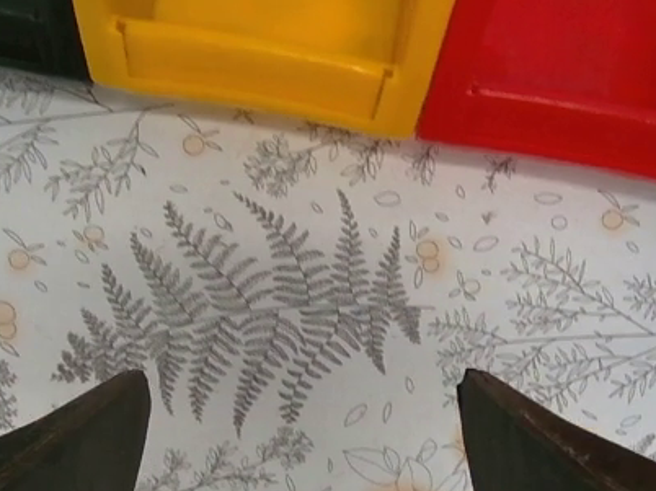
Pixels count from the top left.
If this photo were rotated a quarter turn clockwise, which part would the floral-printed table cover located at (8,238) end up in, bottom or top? top
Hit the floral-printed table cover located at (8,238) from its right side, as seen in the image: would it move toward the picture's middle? no
